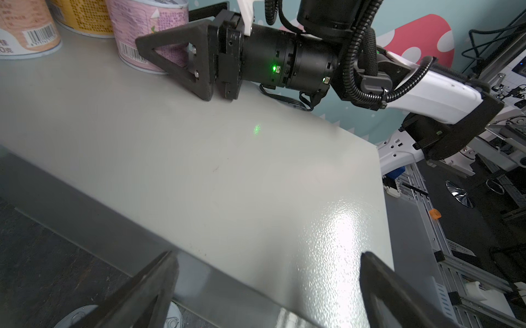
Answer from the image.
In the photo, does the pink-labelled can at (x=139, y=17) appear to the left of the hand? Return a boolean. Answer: True
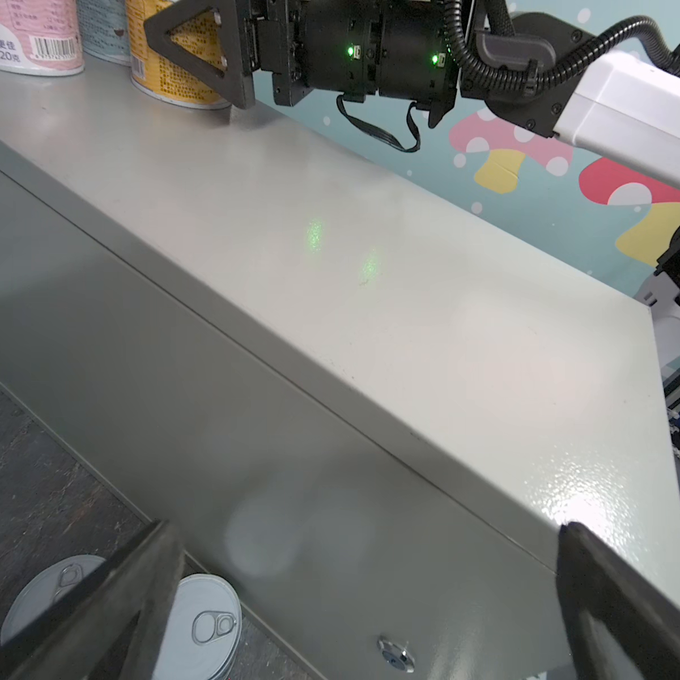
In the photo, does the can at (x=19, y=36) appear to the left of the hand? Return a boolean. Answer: True
